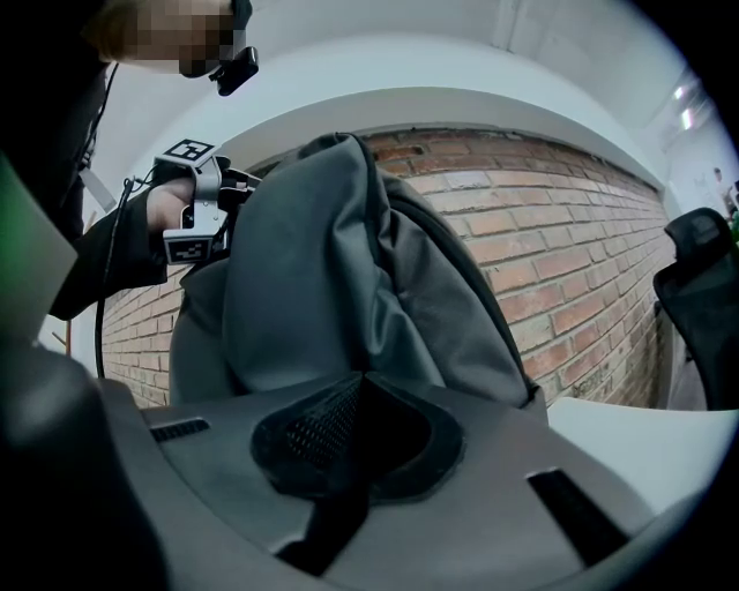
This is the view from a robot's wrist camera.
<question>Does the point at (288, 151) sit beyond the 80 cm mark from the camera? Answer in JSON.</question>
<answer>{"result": false}</answer>
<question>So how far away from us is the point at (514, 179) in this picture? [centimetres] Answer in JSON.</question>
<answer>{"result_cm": 31.0}</answer>
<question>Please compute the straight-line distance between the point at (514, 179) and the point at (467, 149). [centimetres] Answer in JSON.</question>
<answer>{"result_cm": 14.2}</answer>
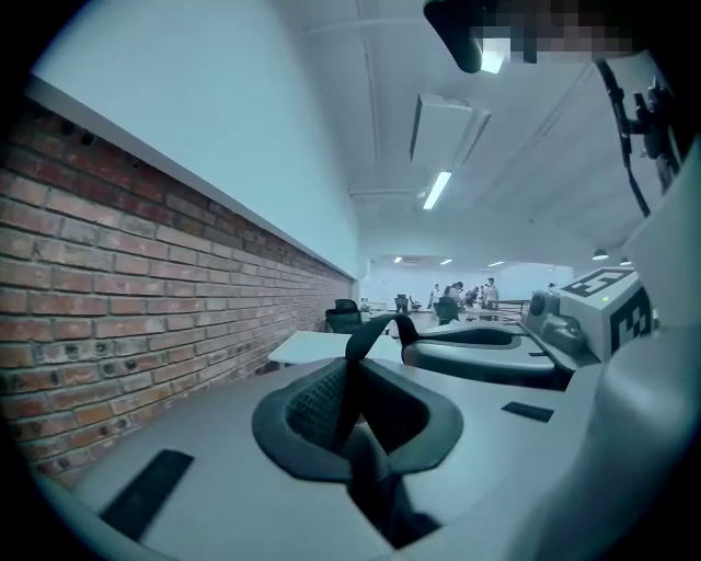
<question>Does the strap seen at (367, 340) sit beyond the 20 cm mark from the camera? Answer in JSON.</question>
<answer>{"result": false}</answer>
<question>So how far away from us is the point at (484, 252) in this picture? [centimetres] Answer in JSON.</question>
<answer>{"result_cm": 332.0}</answer>
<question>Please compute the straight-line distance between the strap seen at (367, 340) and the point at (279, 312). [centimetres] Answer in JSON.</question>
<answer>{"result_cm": 112.1}</answer>
